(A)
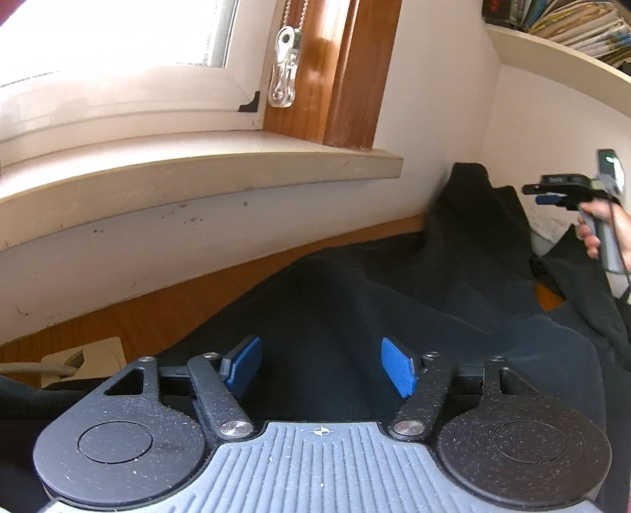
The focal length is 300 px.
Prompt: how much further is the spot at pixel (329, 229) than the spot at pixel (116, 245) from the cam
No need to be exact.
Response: 181mm

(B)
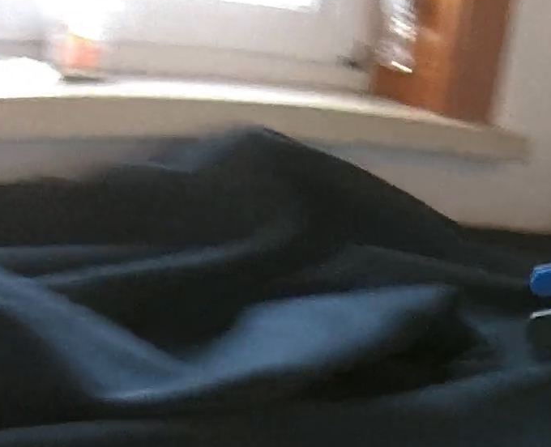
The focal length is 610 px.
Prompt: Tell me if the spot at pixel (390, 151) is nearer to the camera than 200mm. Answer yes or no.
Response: No

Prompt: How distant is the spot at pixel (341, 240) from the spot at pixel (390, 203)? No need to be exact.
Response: 63mm

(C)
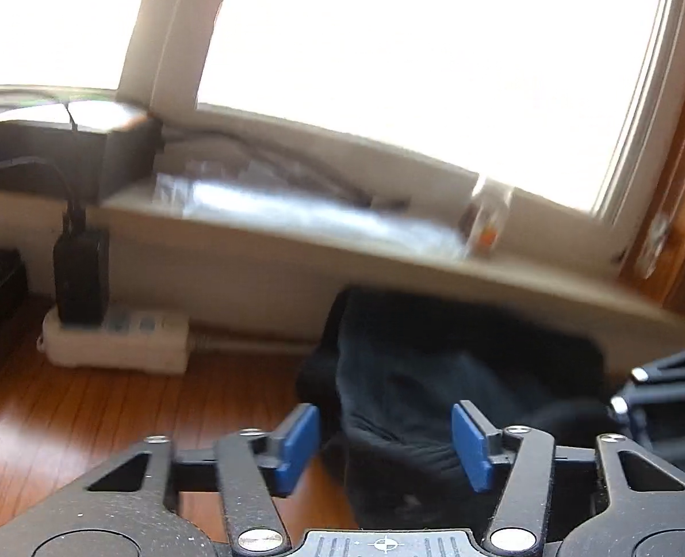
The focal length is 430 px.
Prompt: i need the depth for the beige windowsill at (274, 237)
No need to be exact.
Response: 319mm

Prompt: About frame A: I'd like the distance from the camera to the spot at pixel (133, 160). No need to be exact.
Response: 135mm

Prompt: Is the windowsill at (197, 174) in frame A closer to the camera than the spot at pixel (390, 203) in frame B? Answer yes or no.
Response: Yes

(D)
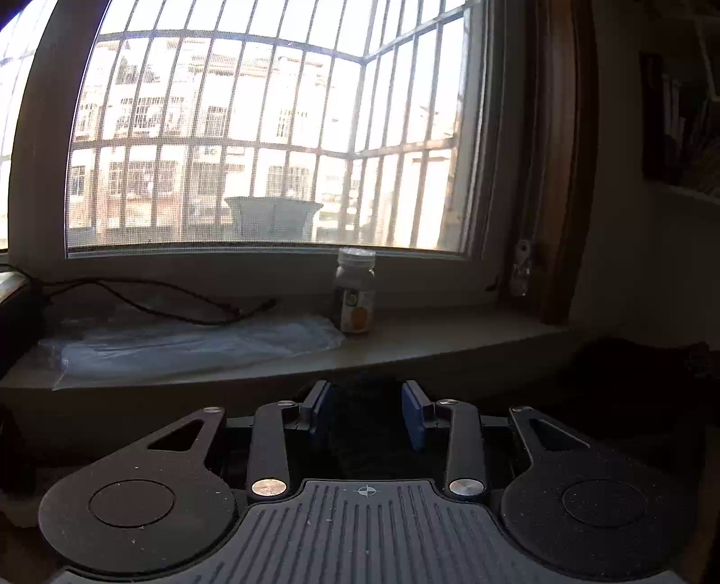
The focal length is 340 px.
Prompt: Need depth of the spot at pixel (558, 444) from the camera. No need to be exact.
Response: 73mm

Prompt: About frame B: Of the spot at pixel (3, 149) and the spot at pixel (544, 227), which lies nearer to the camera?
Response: The spot at pixel (3, 149)

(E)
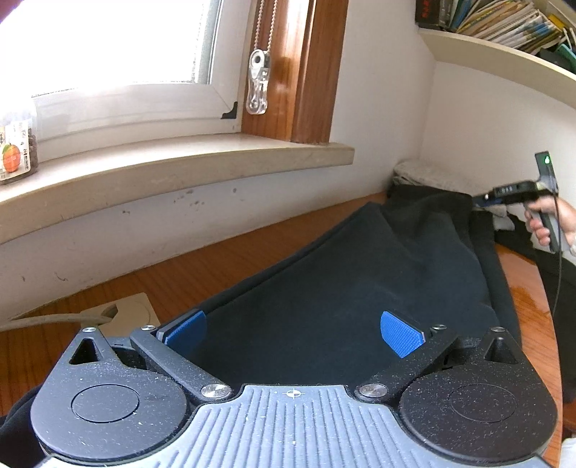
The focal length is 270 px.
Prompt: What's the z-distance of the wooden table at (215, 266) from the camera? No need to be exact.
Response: 261mm

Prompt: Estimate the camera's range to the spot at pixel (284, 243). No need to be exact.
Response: 322mm

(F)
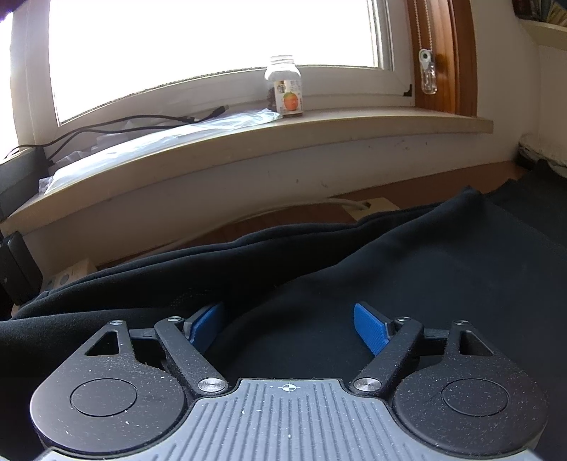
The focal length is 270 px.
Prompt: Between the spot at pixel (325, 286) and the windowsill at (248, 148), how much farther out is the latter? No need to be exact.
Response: 73mm

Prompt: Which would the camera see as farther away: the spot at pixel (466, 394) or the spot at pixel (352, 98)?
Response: The spot at pixel (352, 98)

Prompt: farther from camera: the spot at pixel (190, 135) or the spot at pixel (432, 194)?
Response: The spot at pixel (432, 194)

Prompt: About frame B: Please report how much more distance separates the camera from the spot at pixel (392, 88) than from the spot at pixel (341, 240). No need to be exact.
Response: 175mm

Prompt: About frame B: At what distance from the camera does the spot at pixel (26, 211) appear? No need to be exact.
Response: 303mm

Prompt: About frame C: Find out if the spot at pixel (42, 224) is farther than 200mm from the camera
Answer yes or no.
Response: Yes

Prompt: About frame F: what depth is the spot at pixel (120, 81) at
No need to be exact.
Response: 259mm

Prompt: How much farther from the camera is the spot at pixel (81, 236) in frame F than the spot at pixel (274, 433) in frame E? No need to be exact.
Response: 182mm

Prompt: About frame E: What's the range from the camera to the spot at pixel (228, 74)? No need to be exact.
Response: 307mm

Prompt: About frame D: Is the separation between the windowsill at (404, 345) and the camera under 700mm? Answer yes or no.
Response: Yes

